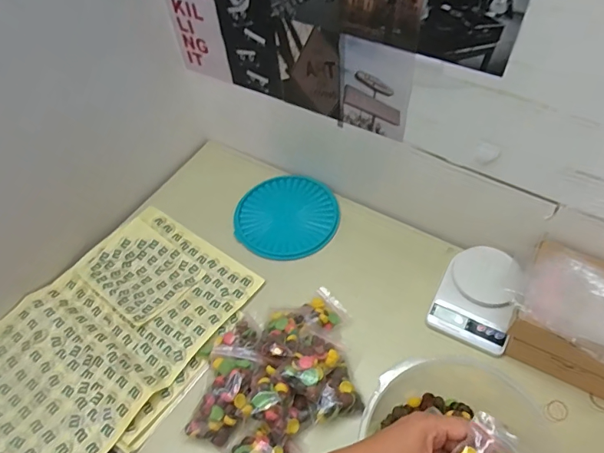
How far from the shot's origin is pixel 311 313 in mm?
711

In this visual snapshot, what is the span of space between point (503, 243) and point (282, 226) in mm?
413

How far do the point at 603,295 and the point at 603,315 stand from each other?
0.036 m

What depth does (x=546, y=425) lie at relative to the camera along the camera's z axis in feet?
2.000

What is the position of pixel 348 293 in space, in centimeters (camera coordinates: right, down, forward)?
(8.3, 12.2, 76.2)

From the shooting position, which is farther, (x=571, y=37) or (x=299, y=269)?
(x=299, y=269)

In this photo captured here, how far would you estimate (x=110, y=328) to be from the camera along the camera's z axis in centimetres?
74.2

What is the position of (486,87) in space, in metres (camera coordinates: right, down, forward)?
(0.241, -0.180, 0.564)

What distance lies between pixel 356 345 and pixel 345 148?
397 millimetres

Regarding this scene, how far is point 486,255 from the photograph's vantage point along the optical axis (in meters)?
0.755

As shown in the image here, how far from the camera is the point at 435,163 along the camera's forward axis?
0.777m

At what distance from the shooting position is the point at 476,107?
59.5cm

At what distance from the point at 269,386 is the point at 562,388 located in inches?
17.65

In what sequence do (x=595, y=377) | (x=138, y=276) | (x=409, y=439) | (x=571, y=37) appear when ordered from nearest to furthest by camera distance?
(x=409, y=439) → (x=571, y=37) → (x=595, y=377) → (x=138, y=276)

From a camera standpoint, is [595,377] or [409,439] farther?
[595,377]

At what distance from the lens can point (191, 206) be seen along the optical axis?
40.60 inches

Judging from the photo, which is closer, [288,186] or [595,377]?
[595,377]

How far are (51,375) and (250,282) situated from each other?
1.148 ft

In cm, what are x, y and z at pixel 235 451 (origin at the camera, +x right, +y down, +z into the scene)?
(-9.4, 32.4, 60.2)

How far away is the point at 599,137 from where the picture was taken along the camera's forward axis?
530 mm

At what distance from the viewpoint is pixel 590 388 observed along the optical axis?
0.607 m

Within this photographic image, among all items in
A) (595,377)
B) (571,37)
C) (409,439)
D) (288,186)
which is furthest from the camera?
(288,186)

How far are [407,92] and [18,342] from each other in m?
0.746
